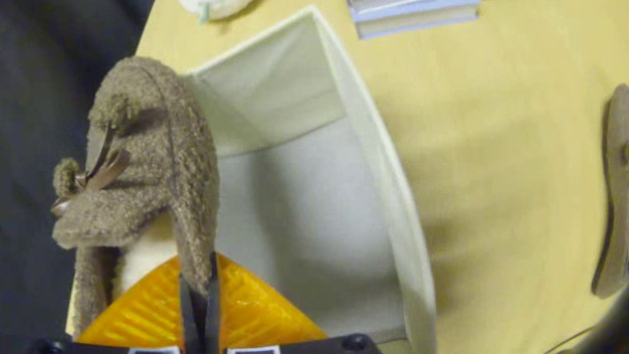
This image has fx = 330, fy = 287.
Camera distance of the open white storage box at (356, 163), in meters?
~0.324 metres

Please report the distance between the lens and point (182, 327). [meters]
~0.088 metres

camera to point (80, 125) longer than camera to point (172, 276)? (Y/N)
Y

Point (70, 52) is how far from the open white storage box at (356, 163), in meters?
~0.565 metres

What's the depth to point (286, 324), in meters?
~0.097 metres

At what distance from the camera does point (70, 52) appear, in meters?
~0.451 metres

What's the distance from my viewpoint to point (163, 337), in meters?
~0.080 metres

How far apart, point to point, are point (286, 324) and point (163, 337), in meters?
~0.038 metres

